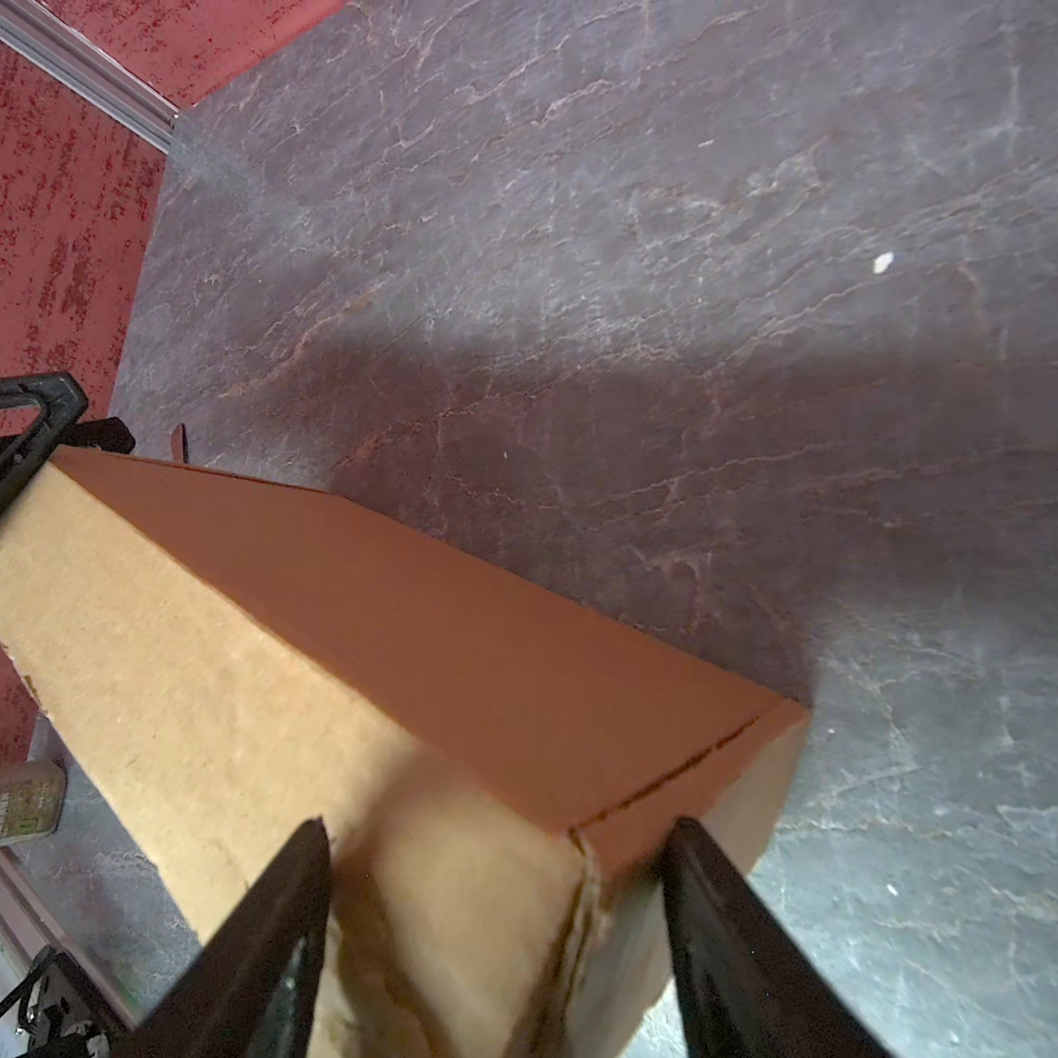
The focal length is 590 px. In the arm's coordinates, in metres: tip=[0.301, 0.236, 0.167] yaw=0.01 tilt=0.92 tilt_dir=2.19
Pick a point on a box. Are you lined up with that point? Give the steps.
Box: at (274, 663)
Going straight down, the gripper lands at: (494, 856)
Gap right in the image ≈ -0.046 m
Gap up in the image ≈ 0.028 m
Image right, in the arm's axes = (cos(yaw), sin(yaw)) = (cos(0.01), sin(0.01)) = (1.000, 0.010)
Image up, in the arm's axes = (-sin(yaw), cos(yaw)) = (-0.010, 1.000)
Move = gap right * image right + gap up * image up = -0.046 * (1.000, 0.010) + 0.028 * (-0.010, 1.000) = (-0.046, 0.028) m
Goal = tip + move = (0.301, 0.236) + (-0.046, 0.028) = (0.255, 0.264) m
Length of the move = sqrt((-0.046)^2 + 0.028^2) = 0.054 m
Lined up (within 0.02 m)? 0.054 >= 0.02, so no
